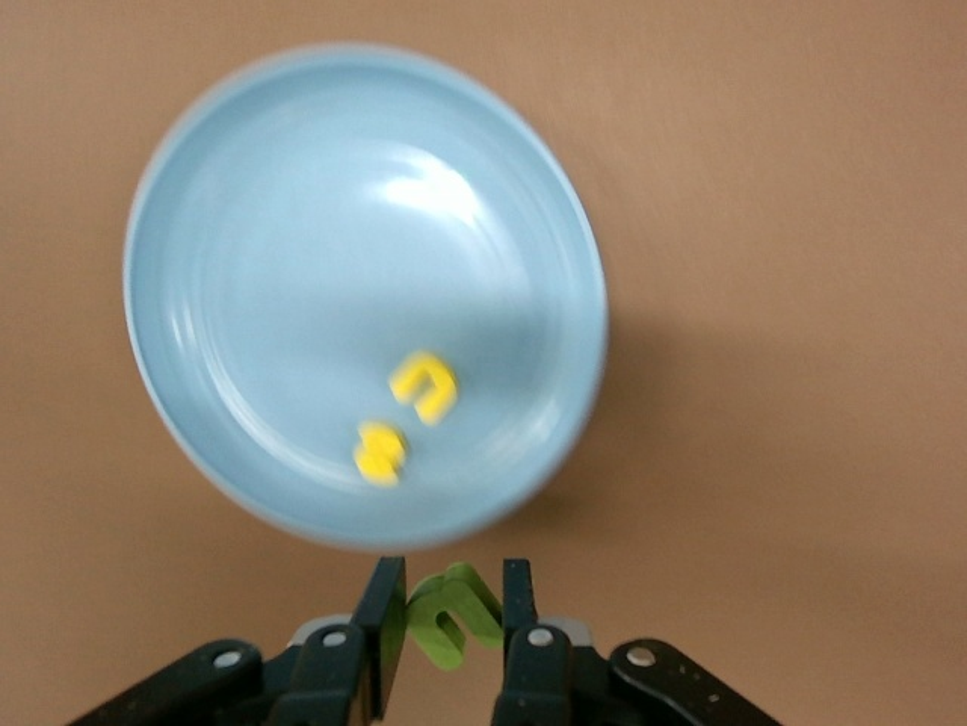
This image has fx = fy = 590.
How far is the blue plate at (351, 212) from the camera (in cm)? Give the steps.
Actual size ≈ 19.9 cm
Edges: (264, 62), (465, 533)
Size in the image = √((465 − 264)² + (533 − 62)²) = 512 px
Depth = focal length × actual size ÷ size in the image = 590 × 19.9 ÷ 512 = 22.9 cm
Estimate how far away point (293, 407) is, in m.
0.263
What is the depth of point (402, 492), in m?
0.262
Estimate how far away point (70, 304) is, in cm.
26.8
